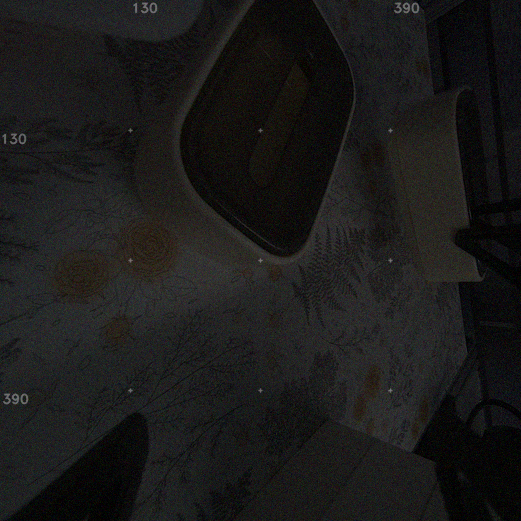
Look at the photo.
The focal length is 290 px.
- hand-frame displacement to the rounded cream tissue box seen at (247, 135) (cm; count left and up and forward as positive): (2, 7, 13)
